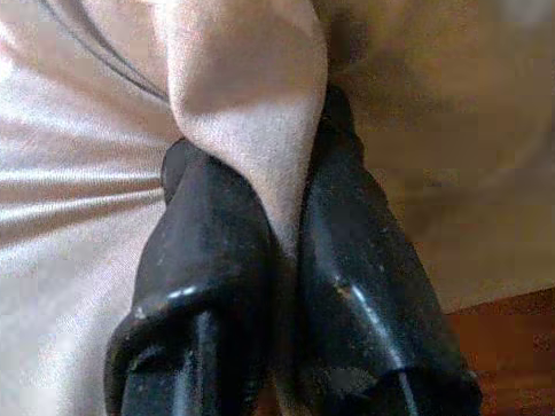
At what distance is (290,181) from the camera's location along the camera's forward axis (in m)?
0.060

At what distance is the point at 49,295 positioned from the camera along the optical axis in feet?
0.320

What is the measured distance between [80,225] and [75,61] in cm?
3.5

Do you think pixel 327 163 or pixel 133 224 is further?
pixel 133 224

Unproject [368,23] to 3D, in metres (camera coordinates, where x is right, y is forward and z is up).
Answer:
(0.015, 0.076, 0.031)

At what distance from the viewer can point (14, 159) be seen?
94 mm

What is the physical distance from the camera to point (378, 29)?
0.251 feet

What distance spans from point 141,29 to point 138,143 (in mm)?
28

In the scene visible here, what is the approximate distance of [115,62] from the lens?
85 mm

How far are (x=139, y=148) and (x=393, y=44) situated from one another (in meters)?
0.055

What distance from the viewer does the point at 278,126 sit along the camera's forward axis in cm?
6.2

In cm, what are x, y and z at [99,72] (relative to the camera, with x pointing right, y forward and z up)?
(-3.5, 8.7, 2.7)

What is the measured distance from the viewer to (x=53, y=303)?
9.7 centimetres

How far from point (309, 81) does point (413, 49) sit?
1.15 inches

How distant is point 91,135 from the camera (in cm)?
9.3

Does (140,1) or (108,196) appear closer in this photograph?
(140,1)

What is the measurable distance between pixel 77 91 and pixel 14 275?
0.139 feet

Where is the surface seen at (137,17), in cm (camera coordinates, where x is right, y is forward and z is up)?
(-2.3, 7.3, 3.1)

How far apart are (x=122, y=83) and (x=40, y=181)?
1.13 inches

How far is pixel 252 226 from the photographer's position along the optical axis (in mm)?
57
